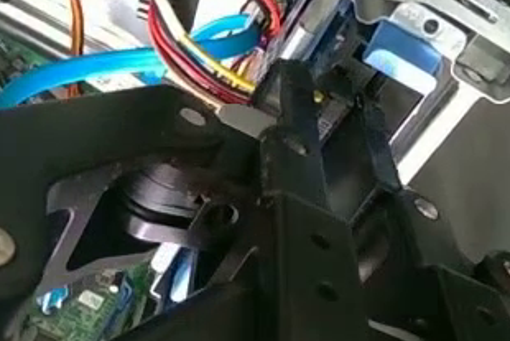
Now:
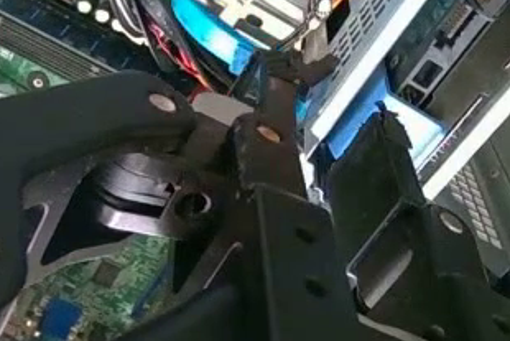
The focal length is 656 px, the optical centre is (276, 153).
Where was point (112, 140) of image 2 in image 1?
on the gripper
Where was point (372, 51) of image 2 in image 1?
hidden
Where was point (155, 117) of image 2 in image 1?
on the gripper
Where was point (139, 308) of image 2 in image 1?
out of view
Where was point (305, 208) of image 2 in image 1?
on the gripper
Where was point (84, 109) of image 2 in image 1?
on the gripper
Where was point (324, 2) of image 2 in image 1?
hidden
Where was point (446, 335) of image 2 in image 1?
on the gripper
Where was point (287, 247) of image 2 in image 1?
on the gripper
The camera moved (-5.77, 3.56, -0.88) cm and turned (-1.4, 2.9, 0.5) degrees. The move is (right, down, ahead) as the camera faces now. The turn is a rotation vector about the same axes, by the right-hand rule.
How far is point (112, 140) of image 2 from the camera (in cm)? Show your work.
Match in image 1: it moves with the camera, so can't triangulate
Depth by eye ≈ 9.7 cm
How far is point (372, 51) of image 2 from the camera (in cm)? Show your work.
Match in image 1: hidden, so can't triangulate
Depth by eye ≈ 18.8 cm
